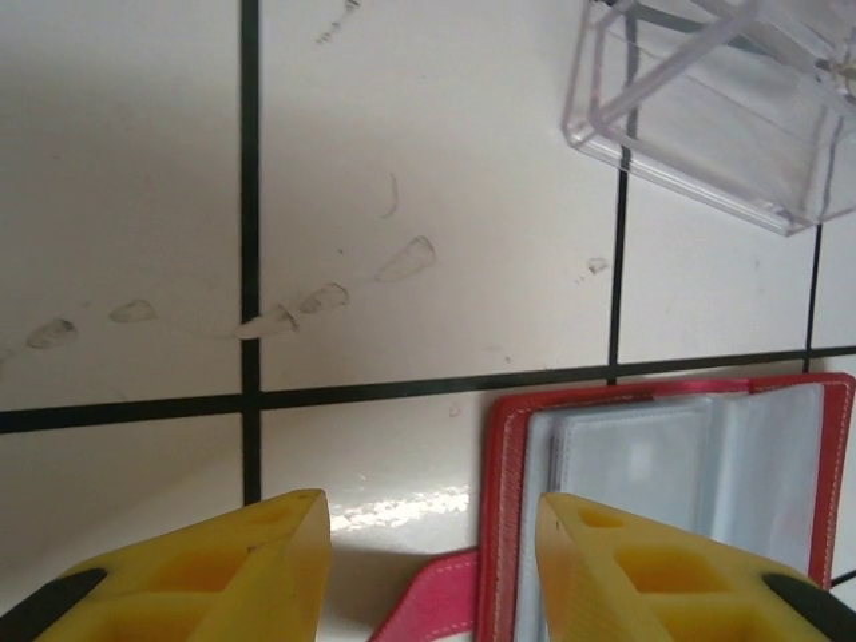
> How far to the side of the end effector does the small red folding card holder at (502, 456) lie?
Right: 1.8 cm
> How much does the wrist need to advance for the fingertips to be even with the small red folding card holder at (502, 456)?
3.5 cm
